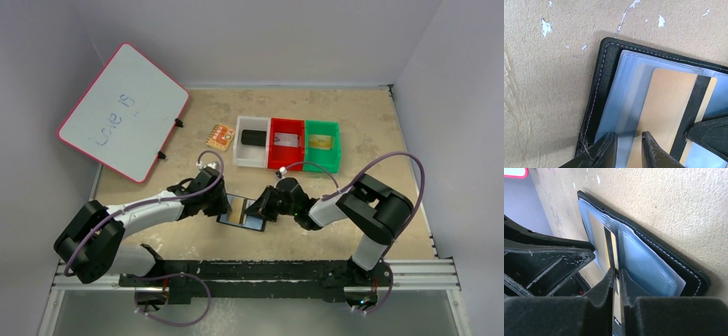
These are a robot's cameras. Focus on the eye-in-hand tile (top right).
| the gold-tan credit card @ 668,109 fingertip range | 4 cm |
